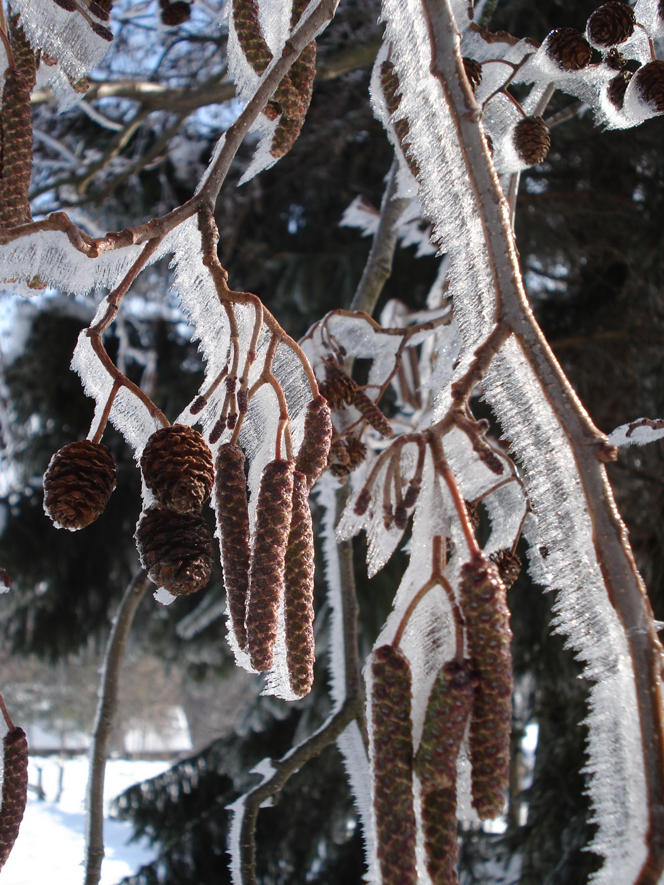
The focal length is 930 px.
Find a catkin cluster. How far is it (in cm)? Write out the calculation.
Position in the image: (273, 550)
Edges: (267, 670), (315, 399)
Apparent span = √((315 − 267)² + (670 − 399)²) = 275 px
Actual span ≈ 6.0 cm
Depth = focal length × actual span ÷ apparent span = 930 × 6.0 ÷ 275 = 20.3 cm
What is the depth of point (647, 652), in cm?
16.8
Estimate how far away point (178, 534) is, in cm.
19.6
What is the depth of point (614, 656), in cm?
17.5
